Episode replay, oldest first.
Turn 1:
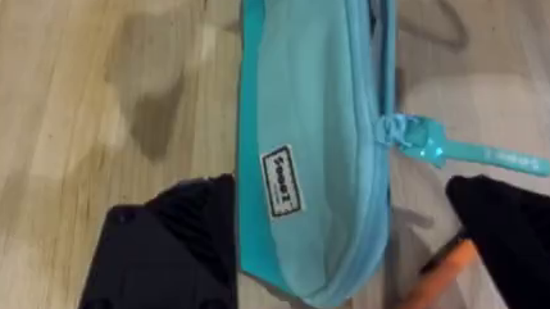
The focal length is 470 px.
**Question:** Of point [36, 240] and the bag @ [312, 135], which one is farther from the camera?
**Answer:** point [36, 240]

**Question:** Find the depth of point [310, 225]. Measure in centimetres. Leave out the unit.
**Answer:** 20.8

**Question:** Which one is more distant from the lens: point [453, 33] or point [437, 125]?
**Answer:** point [453, 33]

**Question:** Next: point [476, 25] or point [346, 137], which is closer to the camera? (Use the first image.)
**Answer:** point [346, 137]

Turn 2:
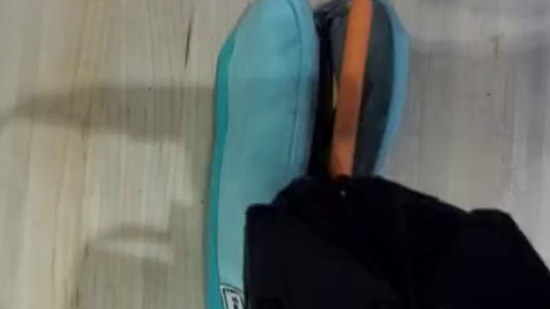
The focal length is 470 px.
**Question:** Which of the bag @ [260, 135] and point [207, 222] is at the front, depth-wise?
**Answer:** bag @ [260, 135]

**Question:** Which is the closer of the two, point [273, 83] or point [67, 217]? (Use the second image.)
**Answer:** point [273, 83]

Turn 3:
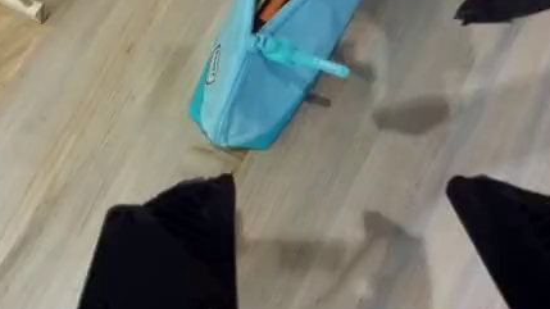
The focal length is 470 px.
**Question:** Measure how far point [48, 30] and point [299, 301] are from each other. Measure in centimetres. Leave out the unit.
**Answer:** 33.8

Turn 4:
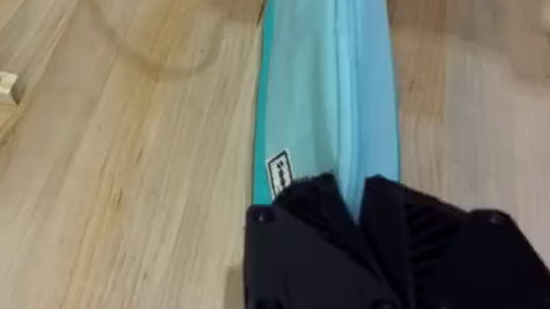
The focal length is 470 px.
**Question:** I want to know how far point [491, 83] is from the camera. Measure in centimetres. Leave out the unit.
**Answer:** 33.5

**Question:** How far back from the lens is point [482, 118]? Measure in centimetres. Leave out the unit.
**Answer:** 32.2

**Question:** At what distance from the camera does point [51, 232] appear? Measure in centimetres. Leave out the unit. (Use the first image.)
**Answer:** 24.3

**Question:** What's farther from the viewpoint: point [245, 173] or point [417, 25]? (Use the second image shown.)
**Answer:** point [417, 25]

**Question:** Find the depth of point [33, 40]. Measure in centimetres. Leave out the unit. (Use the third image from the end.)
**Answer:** 28.0

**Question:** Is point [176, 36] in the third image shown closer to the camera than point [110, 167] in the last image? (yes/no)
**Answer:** no

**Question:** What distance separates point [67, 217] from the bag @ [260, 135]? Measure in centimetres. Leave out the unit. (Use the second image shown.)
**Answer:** 14.4

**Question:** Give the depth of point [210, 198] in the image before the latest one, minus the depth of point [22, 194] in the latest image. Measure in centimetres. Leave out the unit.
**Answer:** -12.6

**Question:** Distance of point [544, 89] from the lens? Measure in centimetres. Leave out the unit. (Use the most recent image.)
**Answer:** 33.6

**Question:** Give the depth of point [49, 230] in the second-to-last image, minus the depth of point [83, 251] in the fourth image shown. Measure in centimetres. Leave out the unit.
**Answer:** 12.3

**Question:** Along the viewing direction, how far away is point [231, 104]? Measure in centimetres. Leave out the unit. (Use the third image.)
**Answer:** 33.8

